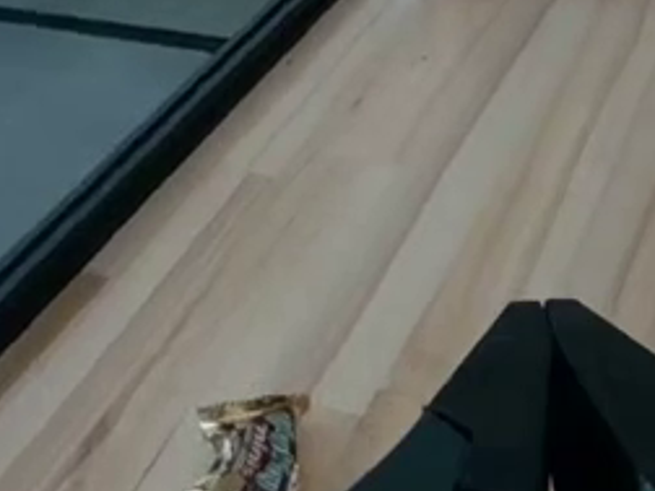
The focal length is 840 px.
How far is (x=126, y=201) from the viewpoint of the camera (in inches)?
16.09

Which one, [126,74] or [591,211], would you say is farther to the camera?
[126,74]

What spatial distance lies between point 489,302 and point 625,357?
239 mm

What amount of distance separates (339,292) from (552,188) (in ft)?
0.335

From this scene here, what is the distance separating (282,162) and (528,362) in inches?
13.21

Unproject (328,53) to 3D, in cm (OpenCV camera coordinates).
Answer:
(0.2, -10.8, 47.4)

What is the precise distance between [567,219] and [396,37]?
17.9 cm

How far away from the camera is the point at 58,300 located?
1.248 feet

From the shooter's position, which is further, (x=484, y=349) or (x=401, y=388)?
(x=401, y=388)

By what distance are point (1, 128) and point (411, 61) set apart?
1927mm

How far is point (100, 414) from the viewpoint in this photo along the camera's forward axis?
0.330 metres

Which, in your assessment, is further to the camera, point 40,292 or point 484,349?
point 40,292

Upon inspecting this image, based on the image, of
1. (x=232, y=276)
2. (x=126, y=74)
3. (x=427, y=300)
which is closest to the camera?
(x=427, y=300)

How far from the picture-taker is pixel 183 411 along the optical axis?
0.321 meters

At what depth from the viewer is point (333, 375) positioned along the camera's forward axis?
31.6 centimetres

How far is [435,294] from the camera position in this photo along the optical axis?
0.330 metres

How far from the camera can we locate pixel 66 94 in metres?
2.236

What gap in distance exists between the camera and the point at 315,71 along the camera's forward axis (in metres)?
0.463

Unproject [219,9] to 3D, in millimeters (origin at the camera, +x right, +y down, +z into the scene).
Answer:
(-294, -663, 2387)

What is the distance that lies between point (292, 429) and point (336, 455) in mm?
18

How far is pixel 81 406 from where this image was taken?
33.5cm

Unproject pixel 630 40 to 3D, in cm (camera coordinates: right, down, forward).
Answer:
(15.9, -10.8, 42.0)

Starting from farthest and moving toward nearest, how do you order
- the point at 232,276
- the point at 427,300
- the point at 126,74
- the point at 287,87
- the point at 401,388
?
the point at 126,74 > the point at 287,87 > the point at 232,276 > the point at 427,300 > the point at 401,388
